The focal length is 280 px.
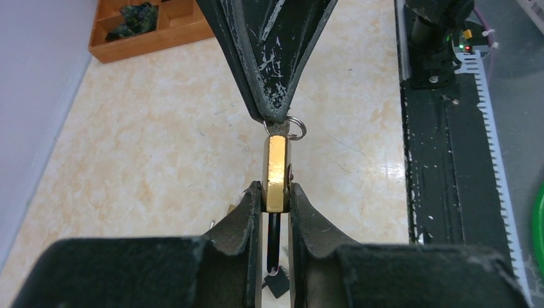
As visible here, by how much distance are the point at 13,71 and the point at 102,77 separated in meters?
0.15

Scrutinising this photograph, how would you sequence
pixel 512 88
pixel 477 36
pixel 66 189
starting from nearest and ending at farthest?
pixel 512 88 → pixel 477 36 → pixel 66 189

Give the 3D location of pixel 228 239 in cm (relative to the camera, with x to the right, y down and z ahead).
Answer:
(-1.3, 2.3, 7.6)

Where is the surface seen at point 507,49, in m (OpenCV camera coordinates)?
(0.394, -0.178, 0.468)

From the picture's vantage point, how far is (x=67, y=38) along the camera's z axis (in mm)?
642

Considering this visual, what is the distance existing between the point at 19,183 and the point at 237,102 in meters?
0.48

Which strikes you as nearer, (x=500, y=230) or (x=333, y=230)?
(x=333, y=230)

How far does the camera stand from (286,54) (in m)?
0.12

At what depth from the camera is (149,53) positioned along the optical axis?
643 mm

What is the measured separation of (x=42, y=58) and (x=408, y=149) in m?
0.76

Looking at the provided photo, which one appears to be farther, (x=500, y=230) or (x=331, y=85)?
(x=331, y=85)

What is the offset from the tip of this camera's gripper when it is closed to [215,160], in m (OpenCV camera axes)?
(-0.110, -0.007, 0.355)

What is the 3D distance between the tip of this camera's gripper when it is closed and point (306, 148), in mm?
335

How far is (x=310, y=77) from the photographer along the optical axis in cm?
53.0

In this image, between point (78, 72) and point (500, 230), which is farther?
point (78, 72)

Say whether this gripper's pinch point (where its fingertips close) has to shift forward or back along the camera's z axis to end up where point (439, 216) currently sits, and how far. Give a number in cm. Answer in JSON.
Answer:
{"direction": "forward", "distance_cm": 24.8}

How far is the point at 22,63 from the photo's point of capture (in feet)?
1.83

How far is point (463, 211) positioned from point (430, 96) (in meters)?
0.19

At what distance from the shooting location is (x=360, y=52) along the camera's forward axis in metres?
0.53

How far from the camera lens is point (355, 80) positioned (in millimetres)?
509

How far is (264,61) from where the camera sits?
0.12 metres

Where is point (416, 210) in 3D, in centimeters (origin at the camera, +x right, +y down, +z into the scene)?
(20.6, 8.3, 40.7)

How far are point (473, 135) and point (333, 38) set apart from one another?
1.005 feet

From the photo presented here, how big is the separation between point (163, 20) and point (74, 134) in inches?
12.54

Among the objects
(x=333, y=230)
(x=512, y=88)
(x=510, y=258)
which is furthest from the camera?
(x=512, y=88)

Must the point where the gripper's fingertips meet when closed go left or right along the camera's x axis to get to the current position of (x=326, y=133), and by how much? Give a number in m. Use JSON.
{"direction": "right", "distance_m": 0.087}

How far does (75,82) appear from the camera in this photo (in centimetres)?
65.4
